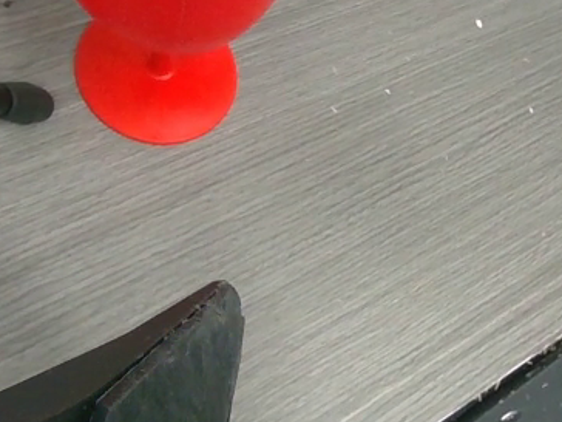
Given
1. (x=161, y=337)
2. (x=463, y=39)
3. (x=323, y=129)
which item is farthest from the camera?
(x=463, y=39)

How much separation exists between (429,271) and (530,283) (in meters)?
0.065

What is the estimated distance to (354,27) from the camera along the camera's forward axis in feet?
1.242

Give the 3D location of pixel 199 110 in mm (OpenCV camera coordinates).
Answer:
(-37, -49, 346)

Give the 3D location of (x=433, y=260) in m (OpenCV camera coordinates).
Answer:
(0.084, 0.027, 0.360)

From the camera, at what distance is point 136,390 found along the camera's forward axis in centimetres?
9.7

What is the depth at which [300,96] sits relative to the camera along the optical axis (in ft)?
1.192

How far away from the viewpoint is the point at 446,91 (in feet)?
1.258

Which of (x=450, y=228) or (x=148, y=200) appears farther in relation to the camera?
(x=450, y=228)

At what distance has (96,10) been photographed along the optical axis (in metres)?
0.220

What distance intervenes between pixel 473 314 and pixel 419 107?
0.122 metres

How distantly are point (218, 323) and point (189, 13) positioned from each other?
0.347ft

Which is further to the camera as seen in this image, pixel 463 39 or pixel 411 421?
pixel 463 39

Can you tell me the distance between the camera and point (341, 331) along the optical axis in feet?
1.123

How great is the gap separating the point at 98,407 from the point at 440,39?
0.347 meters

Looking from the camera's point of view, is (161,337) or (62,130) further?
(62,130)

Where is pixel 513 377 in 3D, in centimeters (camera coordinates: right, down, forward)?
(13.1, 9.5, 35.9)

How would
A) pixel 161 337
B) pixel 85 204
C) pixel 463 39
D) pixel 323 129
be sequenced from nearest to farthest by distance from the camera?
pixel 161 337 → pixel 85 204 → pixel 323 129 → pixel 463 39

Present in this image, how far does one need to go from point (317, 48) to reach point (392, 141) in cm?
6.5

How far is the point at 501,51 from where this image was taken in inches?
15.65

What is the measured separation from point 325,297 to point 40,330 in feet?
0.420

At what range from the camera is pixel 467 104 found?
38.5 centimetres

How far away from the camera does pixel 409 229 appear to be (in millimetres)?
361
